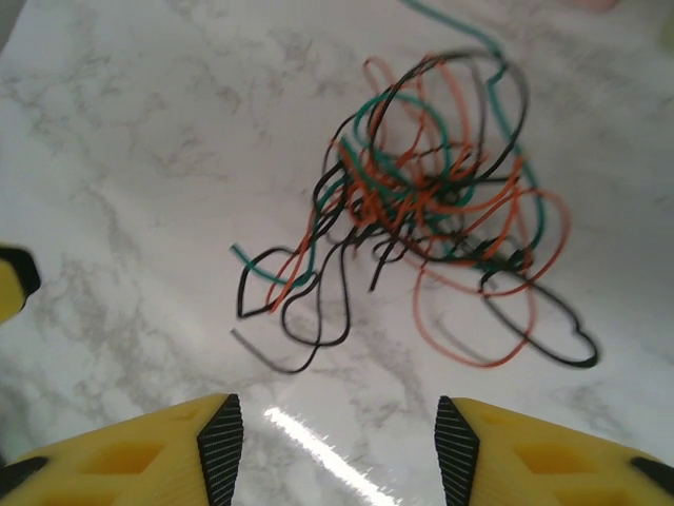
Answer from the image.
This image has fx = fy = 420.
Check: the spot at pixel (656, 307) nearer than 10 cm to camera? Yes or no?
No.
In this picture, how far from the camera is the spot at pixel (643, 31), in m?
0.200 m.
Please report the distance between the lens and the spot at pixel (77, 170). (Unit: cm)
33.4 cm.
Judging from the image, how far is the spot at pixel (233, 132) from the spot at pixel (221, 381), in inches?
6.4 in.
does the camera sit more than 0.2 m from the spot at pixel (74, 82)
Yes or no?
Yes.
